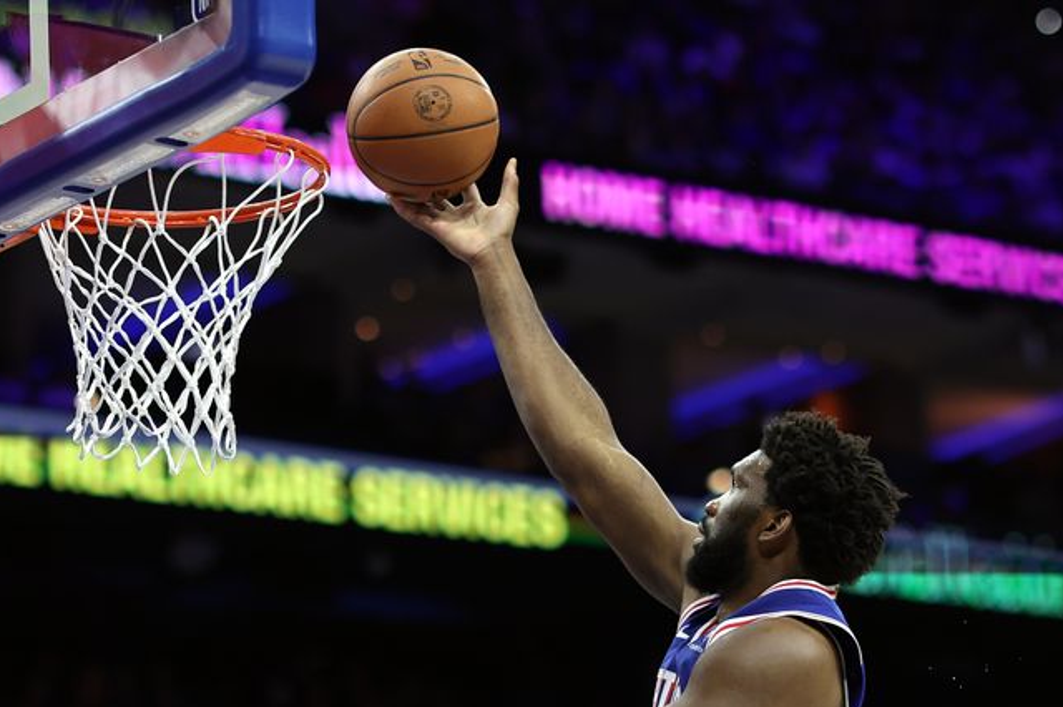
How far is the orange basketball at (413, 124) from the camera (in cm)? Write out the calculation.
Endpoints: (423, 47), (423, 201)
Real size ≈ 28.5 cm
Apparent size = 201 - 47 = 154 px
Focal length ≈ 3890 px
Depth = focal length × real size / apparent size = 3890 × 28.5 / 154 = 719.9 cm
